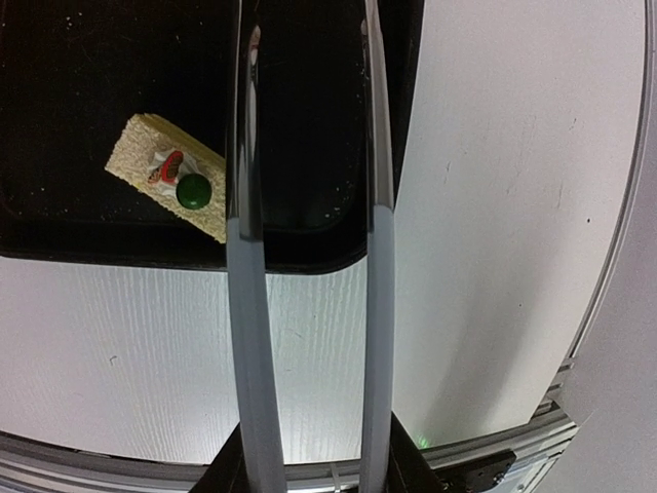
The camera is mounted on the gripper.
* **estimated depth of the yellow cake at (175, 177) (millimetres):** 131
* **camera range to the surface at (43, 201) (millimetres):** 154
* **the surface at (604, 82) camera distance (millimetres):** 186
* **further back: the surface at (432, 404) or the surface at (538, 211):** surface at (432, 404)
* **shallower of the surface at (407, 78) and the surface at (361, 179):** surface at (407, 78)
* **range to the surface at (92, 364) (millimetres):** 197
